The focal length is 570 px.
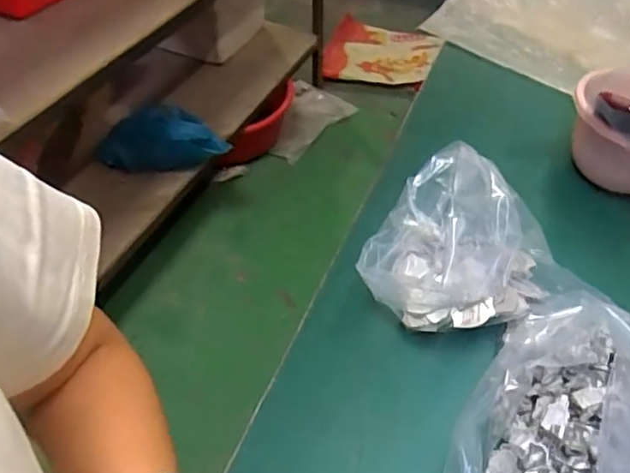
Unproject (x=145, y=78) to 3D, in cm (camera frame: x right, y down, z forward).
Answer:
(-47.7, -44.8, 165.7)

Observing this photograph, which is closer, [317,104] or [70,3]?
[70,3]

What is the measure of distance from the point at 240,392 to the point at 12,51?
2.524ft

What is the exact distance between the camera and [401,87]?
1955 millimetres

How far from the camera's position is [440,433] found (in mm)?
427

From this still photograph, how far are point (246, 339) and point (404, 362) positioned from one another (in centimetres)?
83.9

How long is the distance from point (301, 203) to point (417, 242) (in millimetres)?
1042

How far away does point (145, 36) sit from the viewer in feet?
3.49

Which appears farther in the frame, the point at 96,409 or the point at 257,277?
the point at 257,277

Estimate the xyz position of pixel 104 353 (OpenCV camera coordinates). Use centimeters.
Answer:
(-13.2, 7.4, 37.0)

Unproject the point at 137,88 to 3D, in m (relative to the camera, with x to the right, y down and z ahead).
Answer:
(-0.491, -0.410, 1.623)

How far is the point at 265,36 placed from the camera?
1.78m

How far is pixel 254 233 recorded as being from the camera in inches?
59.69

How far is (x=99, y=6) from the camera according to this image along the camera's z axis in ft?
3.52

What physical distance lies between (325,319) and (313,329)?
0.01m

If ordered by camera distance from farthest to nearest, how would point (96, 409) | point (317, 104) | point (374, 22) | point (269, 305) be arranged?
point (374, 22)
point (317, 104)
point (269, 305)
point (96, 409)

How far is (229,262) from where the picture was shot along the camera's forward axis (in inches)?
57.26

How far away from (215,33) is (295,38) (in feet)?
1.05

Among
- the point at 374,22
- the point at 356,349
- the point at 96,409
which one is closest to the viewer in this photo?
the point at 96,409

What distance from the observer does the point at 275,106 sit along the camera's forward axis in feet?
5.25

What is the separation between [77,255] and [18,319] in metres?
0.07

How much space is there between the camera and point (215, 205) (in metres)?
1.58

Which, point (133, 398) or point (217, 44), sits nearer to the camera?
point (133, 398)
